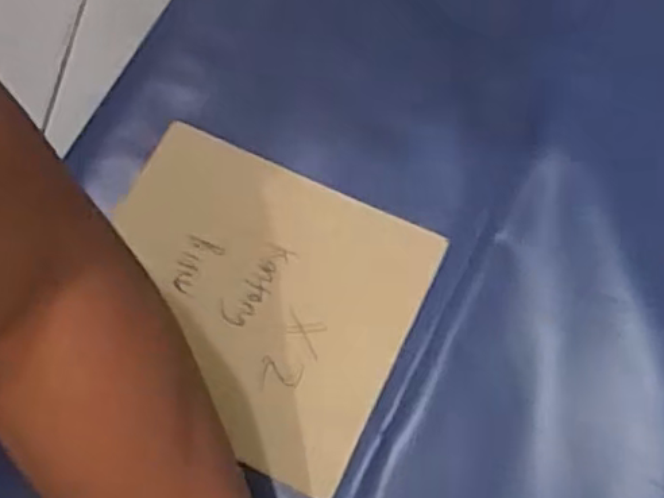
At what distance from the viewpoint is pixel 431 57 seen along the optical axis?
1.698 feet

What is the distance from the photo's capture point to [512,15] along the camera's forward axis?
521 mm

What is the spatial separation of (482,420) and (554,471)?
47 millimetres

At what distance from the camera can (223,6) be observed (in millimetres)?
526

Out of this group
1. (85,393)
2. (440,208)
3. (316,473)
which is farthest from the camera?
(440,208)

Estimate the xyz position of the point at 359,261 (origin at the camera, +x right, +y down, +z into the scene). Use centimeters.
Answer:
(1.7, 0.7, 47.0)

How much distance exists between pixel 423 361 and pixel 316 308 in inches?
2.77

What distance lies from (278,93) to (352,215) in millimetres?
99

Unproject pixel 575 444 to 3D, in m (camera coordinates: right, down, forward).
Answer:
(0.136, 0.109, 0.429)

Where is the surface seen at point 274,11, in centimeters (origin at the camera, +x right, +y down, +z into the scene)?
(-3.9, -16.3, 52.7)

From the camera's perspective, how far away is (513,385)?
1.441 ft

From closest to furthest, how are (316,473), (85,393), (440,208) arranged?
(85,393) < (316,473) < (440,208)

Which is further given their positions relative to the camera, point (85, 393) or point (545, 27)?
point (545, 27)

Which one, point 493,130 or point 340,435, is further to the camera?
point 493,130

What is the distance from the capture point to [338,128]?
0.504m

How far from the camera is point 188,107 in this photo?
501 millimetres

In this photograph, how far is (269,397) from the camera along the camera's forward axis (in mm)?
450

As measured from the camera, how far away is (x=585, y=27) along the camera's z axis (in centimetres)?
50.7

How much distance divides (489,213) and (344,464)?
17.2 centimetres

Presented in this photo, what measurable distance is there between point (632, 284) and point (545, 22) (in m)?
0.189

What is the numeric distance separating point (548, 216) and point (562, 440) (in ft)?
0.437

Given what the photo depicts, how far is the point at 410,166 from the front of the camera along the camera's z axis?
1.611ft

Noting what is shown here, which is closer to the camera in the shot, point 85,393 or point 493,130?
point 85,393
